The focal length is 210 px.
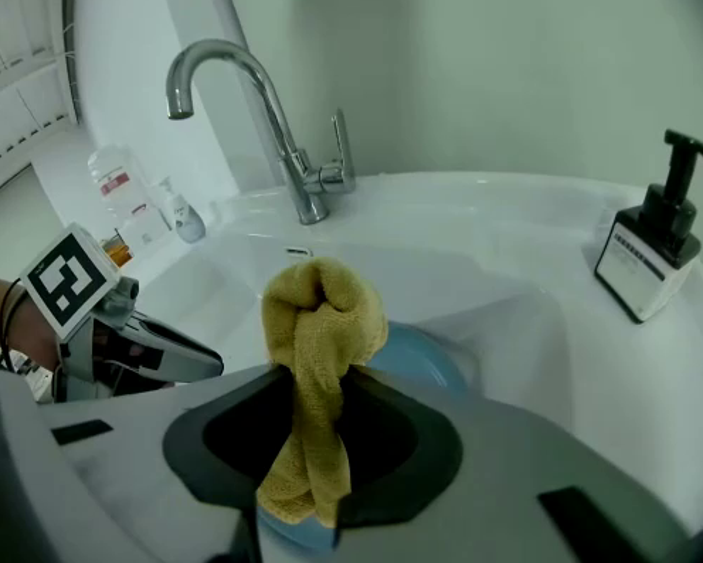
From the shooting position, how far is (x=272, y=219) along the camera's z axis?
367 millimetres

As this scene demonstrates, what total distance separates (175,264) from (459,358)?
1.802ft

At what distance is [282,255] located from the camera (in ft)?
1.065

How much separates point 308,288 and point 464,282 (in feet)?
0.565

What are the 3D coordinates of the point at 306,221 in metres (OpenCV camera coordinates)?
(-0.067, -0.091, 0.315)

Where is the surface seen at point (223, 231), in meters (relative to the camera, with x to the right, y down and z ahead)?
(-0.272, -0.105, 0.398)

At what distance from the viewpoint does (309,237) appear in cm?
28.6

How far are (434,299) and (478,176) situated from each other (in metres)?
0.155

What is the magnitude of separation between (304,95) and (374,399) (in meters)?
0.546

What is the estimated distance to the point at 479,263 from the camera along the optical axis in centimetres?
19.2

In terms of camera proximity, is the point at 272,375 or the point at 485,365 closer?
the point at 272,375

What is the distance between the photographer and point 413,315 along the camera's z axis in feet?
0.831

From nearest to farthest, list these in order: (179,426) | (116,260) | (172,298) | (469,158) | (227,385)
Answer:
(179,426) < (227,385) < (469,158) < (172,298) < (116,260)

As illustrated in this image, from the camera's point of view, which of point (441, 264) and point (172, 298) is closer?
point (441, 264)

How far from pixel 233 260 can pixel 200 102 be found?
37.1 centimetres

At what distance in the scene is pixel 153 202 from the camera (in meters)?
0.953

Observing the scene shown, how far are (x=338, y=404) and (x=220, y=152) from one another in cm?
54.2

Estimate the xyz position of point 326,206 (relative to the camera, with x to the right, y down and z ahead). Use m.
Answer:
(-0.037, -0.116, 0.317)

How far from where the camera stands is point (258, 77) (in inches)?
6.78

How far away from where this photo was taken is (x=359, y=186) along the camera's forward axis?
0.973ft

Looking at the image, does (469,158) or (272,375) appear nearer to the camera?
(272,375)

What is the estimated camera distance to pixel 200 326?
382mm

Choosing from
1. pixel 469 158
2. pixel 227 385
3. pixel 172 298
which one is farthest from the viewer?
pixel 172 298
